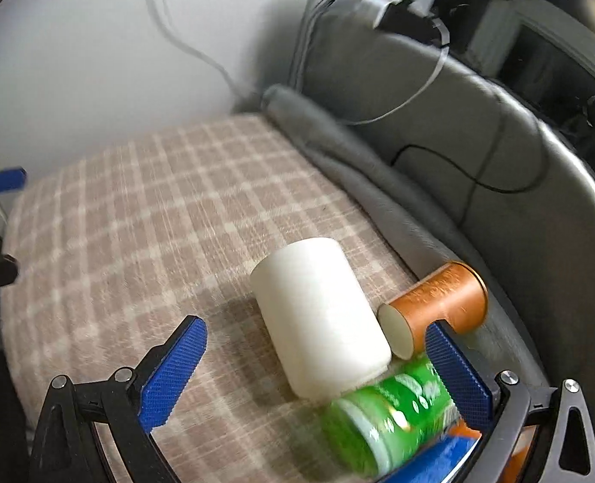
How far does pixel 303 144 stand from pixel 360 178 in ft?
0.33

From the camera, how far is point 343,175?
12.42 inches

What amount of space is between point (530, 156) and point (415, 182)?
144 millimetres

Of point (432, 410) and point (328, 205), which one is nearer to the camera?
point (432, 410)

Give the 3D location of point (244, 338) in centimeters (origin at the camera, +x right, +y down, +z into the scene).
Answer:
(-4.3, 7.7, 19.8)

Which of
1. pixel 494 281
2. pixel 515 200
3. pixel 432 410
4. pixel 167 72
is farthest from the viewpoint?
pixel 167 72

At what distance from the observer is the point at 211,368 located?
0.580 ft

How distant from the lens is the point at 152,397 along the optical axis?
64 mm

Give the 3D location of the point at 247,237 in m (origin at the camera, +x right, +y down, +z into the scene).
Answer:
(-0.049, -0.004, 0.255)

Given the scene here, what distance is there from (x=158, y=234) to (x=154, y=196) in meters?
0.06

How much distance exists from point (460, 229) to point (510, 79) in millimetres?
903

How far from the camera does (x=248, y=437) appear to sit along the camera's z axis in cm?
15.0

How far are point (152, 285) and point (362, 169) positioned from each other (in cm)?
26.0

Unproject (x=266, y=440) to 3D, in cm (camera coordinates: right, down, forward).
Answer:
(-2.5, 14.4, 15.2)

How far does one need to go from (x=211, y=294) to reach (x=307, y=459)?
0.509 feet

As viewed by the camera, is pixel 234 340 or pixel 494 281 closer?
pixel 234 340

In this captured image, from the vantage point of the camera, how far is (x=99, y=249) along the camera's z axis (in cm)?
20.7

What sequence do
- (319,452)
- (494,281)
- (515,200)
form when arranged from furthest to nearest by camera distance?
1. (494,281)
2. (515,200)
3. (319,452)

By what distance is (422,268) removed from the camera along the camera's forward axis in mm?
253

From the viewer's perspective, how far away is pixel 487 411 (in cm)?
5.0

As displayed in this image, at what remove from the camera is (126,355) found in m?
0.16

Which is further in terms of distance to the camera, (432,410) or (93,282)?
(93,282)

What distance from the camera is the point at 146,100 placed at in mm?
332
